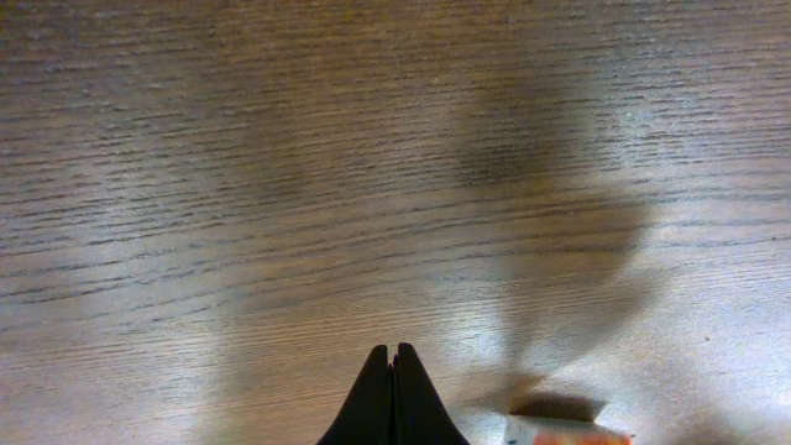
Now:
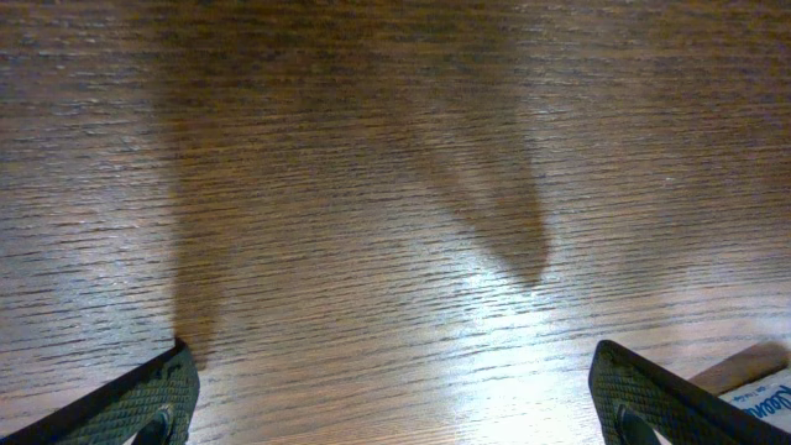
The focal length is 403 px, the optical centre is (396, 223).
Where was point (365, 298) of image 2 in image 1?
[333, 159]
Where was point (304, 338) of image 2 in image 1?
[277, 202]
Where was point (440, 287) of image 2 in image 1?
[409, 150]
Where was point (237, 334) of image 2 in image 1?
[211, 195]
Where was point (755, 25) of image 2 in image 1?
out of view
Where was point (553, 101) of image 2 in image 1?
out of view
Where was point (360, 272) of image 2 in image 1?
[326, 129]
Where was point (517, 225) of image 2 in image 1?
[484, 80]
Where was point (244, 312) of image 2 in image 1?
[214, 170]
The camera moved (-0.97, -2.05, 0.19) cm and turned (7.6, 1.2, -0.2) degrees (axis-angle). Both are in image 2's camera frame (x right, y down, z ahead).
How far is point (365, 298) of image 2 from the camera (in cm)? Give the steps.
In image 1: (333, 159)
Lens distortion: small
Without the rotation = (333, 159) rotated by (-7.6, -1.2, 0.2) degrees = (325, 213)
Disparity in y = 213 - 298 = -85 px
Pixels from centre = 213 - 223 = -10 px
Depth = (focal length * move down - pixels from centre * move ahead) / disparity = (403 * (-2.05) - (-10) * 0.19) / (-85) = (-826.15 - (-1.9)) / (-85) = -824.25 / (-85) = 9.7 cm
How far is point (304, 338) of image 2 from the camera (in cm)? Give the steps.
In image 1: (277, 202)
Lens distortion: small
Without the rotation = (277, 202) rotated by (-7.6, -1.2, 0.2) degrees = (268, 255)
Disparity in y = 255 - 338 = -83 px
Pixels from centre = 255 - 223 = 32 px
Depth = (focal length * move down - pixels from centre * move ahead) / disparity = (403 * (-2.05) - 32 * 0.19) / (-83) = (-826.15 - 6.08) / (-83) = -832.23 / (-83) = 10.0 cm
